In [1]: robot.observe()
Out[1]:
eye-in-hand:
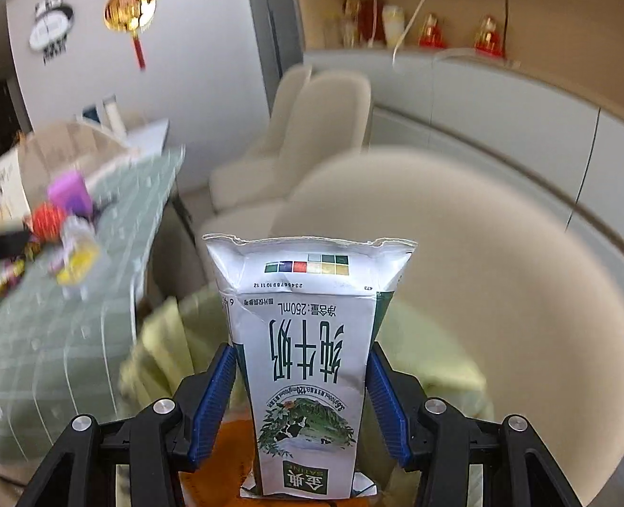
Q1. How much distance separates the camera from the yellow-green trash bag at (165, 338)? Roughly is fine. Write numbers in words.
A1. fifteen centimetres

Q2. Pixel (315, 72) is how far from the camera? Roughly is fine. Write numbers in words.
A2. one hundred ten centimetres

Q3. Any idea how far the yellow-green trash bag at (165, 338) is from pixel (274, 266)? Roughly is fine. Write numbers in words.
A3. nine centimetres

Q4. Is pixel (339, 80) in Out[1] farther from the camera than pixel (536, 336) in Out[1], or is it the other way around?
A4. pixel (339, 80) in Out[1]

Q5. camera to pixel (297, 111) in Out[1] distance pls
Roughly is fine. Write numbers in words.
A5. eighty-eight centimetres

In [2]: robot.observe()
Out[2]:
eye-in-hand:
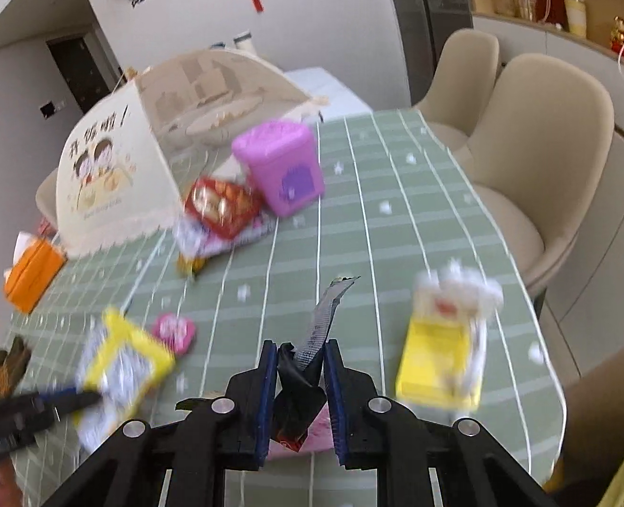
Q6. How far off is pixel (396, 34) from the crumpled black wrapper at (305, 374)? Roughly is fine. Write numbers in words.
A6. two hundred eleven centimetres

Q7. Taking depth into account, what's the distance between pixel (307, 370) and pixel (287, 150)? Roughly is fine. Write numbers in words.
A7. twenty-three centimetres

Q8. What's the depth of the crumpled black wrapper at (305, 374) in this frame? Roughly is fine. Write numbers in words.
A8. eleven centimetres

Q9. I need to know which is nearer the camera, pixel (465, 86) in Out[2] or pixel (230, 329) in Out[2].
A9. pixel (230, 329) in Out[2]

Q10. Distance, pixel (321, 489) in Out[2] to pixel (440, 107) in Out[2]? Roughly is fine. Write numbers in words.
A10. one hundred twenty-nine centimetres

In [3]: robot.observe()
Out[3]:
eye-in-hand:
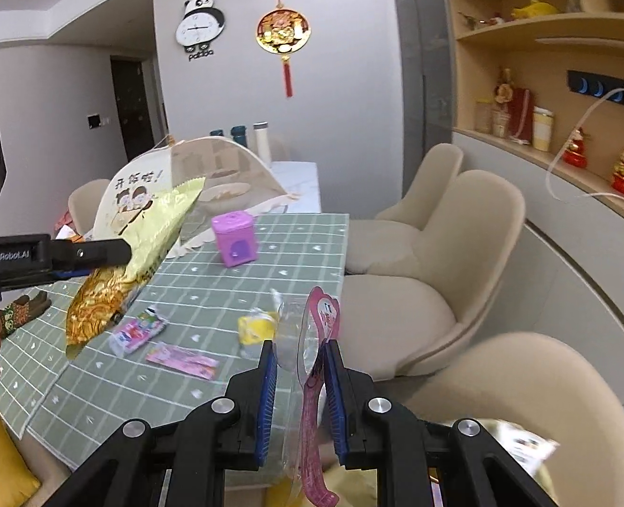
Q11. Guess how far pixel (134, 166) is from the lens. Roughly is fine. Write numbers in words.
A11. seventy-two centimetres

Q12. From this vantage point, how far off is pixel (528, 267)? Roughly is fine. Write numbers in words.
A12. seventy-four centimetres

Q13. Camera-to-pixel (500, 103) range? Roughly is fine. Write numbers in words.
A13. one hundred four centimetres

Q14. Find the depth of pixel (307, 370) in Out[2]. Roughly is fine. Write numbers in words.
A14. eleven centimetres

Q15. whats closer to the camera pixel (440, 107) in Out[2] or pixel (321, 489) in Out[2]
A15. pixel (321, 489) in Out[2]

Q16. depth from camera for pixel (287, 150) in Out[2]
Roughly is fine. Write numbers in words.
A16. twenty-eight centimetres

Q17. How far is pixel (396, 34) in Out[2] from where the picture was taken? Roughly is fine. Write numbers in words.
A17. one hundred forty-eight centimetres

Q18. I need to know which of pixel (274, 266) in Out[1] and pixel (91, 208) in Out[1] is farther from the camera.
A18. pixel (91, 208) in Out[1]

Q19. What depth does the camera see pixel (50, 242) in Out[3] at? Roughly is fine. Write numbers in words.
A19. eleven centimetres

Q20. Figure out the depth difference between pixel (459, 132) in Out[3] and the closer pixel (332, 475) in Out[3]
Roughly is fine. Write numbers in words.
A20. ninety centimetres

